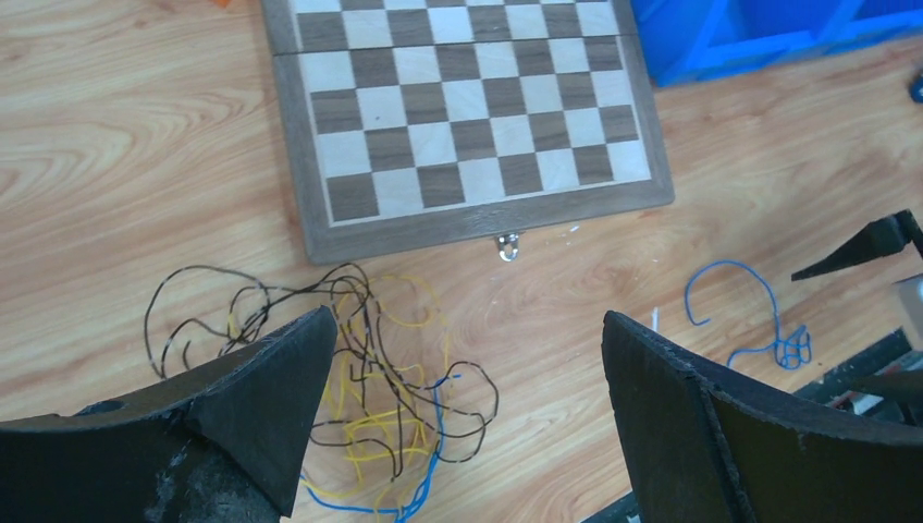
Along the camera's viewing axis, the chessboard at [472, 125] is 34.3 cm out.
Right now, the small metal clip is 21.8 cm from the gripper tips.
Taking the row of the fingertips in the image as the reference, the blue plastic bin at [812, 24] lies above it.
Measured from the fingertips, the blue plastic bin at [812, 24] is 44.1 cm away.
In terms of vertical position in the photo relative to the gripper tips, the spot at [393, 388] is further down.
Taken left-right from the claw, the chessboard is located 0.3 cm right.
